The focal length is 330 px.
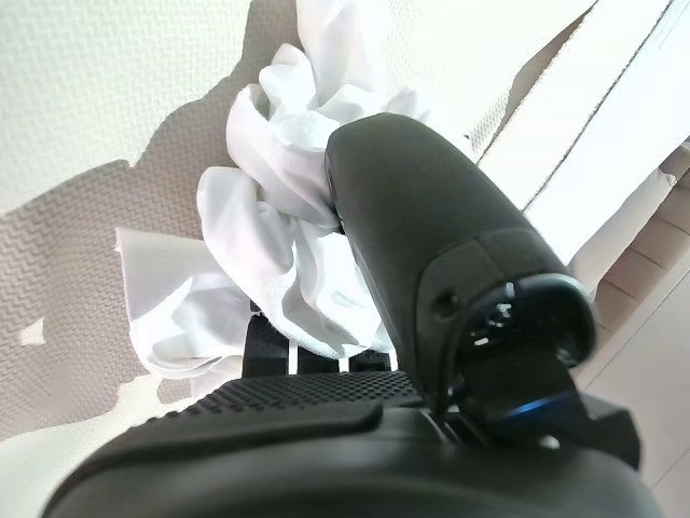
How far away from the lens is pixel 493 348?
0.056 meters

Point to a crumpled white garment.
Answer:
(270, 205)
